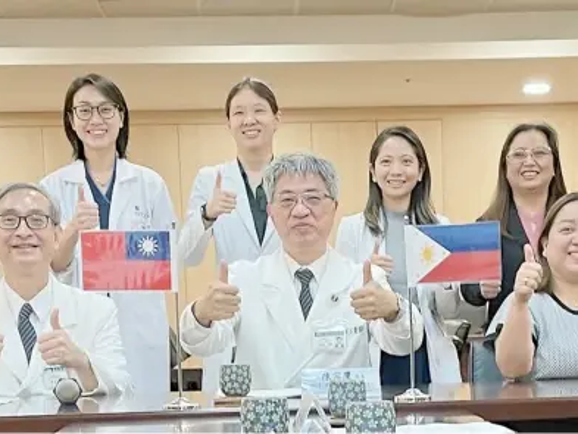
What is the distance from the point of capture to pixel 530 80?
6.59 m

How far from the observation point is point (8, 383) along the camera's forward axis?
245cm

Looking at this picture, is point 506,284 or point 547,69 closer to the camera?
point 506,284

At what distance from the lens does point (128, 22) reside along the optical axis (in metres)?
5.88

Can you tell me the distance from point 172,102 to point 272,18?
144cm

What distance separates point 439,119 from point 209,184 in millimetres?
4653

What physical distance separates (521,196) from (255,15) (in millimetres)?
3272

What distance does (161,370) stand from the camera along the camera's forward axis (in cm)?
342

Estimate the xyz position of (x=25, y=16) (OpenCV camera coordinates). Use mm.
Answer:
(-1516, -1152, 5771)

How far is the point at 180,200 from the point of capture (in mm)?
7746

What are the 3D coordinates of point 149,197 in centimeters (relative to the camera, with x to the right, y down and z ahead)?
(-46, -6, 332)

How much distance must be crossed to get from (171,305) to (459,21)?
2829 millimetres

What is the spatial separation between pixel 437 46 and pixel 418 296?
9.91ft

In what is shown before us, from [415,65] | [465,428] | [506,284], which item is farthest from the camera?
[415,65]

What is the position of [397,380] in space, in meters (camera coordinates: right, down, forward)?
(0.31, 0.47, 2.87)

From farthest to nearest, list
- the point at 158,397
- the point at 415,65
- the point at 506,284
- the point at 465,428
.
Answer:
1. the point at 415,65
2. the point at 506,284
3. the point at 158,397
4. the point at 465,428

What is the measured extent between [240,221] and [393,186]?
0.56m

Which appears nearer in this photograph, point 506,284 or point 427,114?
point 506,284

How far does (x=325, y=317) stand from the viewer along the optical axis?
2637mm

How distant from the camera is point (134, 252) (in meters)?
2.37

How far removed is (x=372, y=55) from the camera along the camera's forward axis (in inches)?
226

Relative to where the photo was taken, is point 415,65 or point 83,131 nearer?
point 83,131

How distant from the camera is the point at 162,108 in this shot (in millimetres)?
7441
